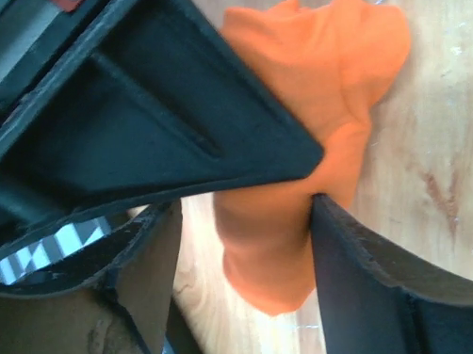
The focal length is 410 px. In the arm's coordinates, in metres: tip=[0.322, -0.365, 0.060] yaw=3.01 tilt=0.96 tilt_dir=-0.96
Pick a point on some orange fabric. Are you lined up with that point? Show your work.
Orange fabric: at (324, 53)
Spot straight below the gripper: (246, 199)
Gap right in the image ≈ 0.028 m
Gap up in the image ≈ 0.053 m
Image right, in the arm's axes = (cos(yaw), sin(yaw)) = (cos(3.01), sin(3.01)) = (-0.991, 0.131)
Image up, in the arm's axes = (-sin(yaw), cos(yaw)) = (-0.131, -0.991)
Move = gap right × image right + gap up × image up = 0.028 × (-0.991, 0.131) + 0.053 × (-0.131, -0.991) = (-0.035, -0.049) m
New position = tip + move = (0.322, -0.365) + (-0.035, -0.049) = (0.287, -0.414) m
Distance to move = √((-0.035)² + (-0.049)²) = 0.060 m
Lined up (within 0.02 m)? 0.060 ≥ 0.02, so no
